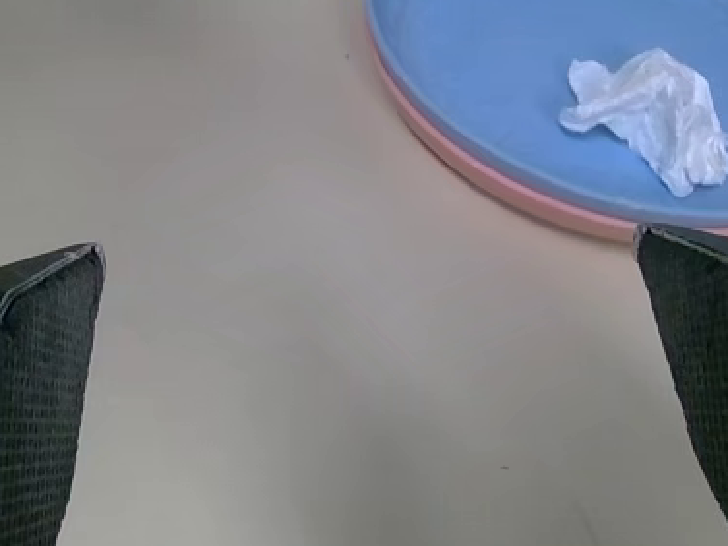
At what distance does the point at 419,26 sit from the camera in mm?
302

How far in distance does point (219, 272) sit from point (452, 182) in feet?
0.290

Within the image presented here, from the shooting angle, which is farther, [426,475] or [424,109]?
[424,109]

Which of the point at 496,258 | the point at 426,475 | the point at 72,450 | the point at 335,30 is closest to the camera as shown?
the point at 72,450

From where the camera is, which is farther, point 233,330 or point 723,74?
point 723,74

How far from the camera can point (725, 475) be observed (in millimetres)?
86

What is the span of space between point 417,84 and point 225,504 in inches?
6.43

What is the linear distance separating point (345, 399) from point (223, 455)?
37 millimetres

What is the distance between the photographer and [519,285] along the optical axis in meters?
0.248

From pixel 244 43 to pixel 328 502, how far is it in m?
0.184

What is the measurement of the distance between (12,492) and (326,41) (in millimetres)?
263

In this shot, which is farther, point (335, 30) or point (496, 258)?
point (335, 30)

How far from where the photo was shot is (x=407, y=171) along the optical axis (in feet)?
0.886

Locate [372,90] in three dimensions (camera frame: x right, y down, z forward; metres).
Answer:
(0.003, -0.071, 0.292)

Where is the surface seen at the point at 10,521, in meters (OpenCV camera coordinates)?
(-0.032, 0.023, 0.068)

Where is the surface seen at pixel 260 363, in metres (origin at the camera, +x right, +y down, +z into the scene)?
(-0.030, 0.026, 0.220)

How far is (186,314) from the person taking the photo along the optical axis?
0.226 metres

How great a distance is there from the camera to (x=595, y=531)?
191mm

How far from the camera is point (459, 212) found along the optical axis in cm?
26.2

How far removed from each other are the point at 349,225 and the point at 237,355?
6.0 cm

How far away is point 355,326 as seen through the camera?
0.232m

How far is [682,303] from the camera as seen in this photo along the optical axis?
9.5cm

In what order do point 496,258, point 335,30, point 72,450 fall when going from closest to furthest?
point 72,450 → point 496,258 → point 335,30
